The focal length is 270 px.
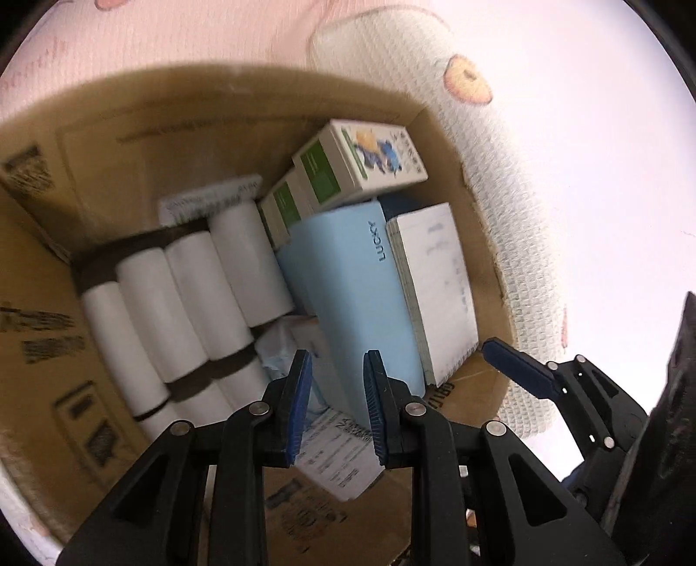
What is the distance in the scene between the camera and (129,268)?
148 mm

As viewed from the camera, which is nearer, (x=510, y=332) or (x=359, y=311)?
(x=359, y=311)

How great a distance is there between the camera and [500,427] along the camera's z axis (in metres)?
0.065

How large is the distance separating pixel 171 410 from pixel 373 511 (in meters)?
0.159

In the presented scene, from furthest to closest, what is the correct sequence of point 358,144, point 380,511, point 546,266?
point 546,266 > point 358,144 > point 380,511

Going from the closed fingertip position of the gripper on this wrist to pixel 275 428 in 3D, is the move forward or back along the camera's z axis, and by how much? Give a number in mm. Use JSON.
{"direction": "back", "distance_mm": 58}

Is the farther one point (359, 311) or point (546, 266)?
point (546, 266)

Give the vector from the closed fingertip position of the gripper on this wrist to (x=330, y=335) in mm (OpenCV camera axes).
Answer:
(-7, -8, 27)

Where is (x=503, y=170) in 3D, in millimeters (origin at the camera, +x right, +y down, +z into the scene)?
(132, -99, 176)

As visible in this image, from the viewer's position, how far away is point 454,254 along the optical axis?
7.98 inches

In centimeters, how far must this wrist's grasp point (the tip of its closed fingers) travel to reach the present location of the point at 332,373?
4.6

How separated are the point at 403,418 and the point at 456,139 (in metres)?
0.209

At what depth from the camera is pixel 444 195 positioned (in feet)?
0.655

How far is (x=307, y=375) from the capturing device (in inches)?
4.16

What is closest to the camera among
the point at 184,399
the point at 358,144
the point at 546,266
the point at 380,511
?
the point at 380,511

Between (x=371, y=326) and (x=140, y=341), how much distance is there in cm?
16.7

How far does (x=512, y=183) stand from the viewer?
17.7 centimetres

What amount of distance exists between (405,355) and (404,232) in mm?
82

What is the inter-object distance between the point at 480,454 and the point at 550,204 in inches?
9.68

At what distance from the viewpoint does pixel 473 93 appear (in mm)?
164

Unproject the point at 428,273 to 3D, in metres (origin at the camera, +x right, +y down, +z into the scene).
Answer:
(0.060, -0.012, 0.181)

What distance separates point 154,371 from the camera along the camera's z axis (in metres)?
0.156

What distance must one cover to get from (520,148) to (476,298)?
0.145 metres

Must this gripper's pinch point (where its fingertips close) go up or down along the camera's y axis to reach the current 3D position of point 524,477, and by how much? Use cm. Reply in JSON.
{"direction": "down", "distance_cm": 1.8}

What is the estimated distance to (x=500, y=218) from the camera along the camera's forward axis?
189 millimetres

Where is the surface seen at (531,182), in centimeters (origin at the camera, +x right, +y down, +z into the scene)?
(16.5, -9.4, 17.7)

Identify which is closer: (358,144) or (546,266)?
(358,144)
